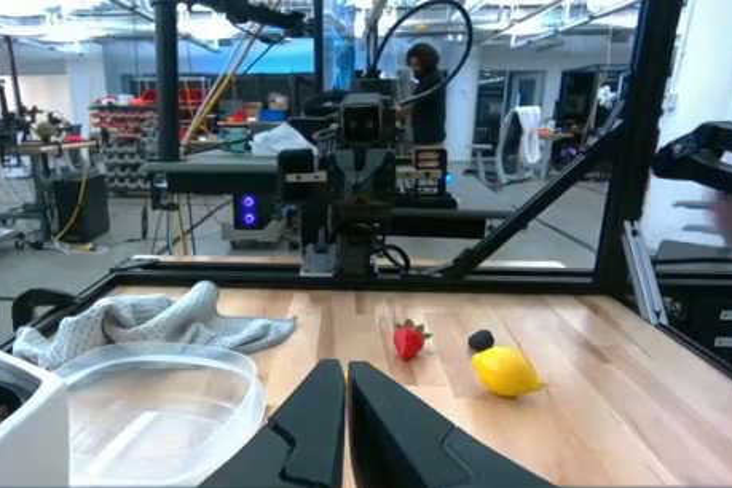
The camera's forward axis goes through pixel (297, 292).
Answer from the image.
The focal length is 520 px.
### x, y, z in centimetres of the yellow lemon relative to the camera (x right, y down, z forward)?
19.9, 7.4, 49.6

